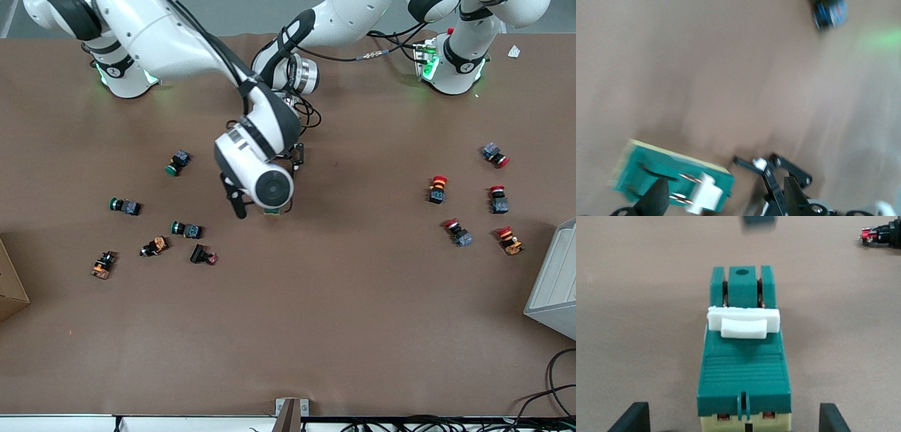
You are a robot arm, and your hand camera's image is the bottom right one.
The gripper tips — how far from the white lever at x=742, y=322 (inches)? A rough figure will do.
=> Something like 2 inches.
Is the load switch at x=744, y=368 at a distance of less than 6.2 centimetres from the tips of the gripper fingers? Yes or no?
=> yes
